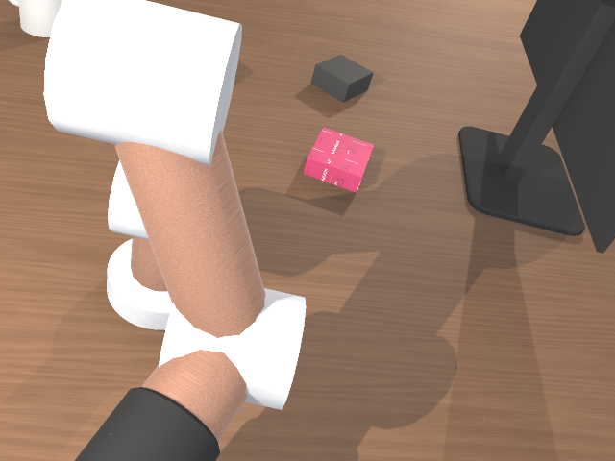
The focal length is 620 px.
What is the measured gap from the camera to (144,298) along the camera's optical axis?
58.3 cm

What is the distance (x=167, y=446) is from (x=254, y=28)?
36.31 inches

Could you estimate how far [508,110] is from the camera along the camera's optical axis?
1.123 metres

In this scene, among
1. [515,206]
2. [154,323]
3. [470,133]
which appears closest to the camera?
[154,323]

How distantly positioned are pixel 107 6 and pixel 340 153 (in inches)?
21.87

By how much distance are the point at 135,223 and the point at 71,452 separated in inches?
7.67

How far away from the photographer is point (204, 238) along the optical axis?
371 millimetres

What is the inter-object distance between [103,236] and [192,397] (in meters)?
0.341

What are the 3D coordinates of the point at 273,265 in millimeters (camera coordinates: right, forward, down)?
(-39, 705, 40)

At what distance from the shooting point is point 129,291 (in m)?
0.585

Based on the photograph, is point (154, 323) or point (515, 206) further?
point (515, 206)

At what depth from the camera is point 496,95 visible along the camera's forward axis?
3.798ft

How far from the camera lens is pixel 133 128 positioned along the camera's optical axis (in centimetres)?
32.7

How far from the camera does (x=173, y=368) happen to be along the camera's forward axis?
1.311 feet

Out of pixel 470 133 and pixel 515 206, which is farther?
pixel 470 133

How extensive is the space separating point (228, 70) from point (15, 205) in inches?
17.82

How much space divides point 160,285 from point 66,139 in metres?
0.308

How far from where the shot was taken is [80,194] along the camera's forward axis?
71.5cm

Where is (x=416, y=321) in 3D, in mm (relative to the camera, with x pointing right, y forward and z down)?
(121, 694, 101)

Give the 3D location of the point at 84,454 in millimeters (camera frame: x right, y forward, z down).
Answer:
(-134, 364, 134)

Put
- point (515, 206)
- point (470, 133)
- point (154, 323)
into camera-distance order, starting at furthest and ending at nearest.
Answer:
point (470, 133)
point (515, 206)
point (154, 323)

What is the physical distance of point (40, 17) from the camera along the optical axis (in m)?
0.928
